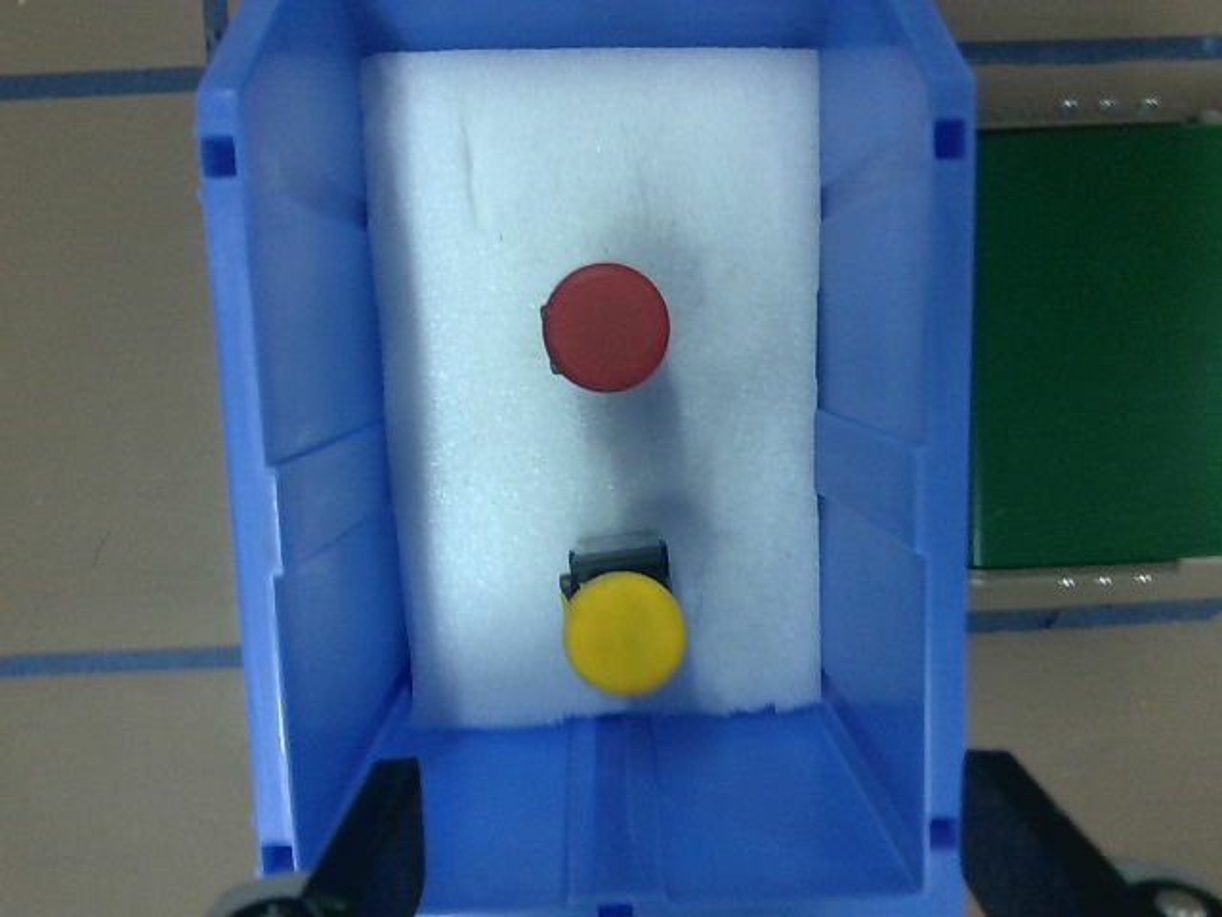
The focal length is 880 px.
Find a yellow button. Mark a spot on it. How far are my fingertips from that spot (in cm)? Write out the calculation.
Where the fingertips would meet: pixel (684, 779), depth: about 16.0 cm
Yellow button: pixel (625, 635), depth: about 29.3 cm
Ahead = object depth - fingertip depth = 29.3 - 16.0 = 13.3 cm
Right of the fingertips: about -1.0 cm
Down from the fingertips: about 0.1 cm
Distance = sqrt(ahead^2 + right^2 + down^2) = sqrt(13.3^2 + (-1.0)^2 + 0.1^2) = 13.3 cm
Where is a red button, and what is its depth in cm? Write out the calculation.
Pixel: (604, 316)
Edges: (543, 328), (669, 328)
Apparent size = 669 - 543 = 126 px
Real size: about 3.7 cm
Depth = focal length * real size / apparent size = 880 * 3.7 / 126 = 25.8 cm
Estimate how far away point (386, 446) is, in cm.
32.0
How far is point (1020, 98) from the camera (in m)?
0.338
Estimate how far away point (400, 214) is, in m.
0.312
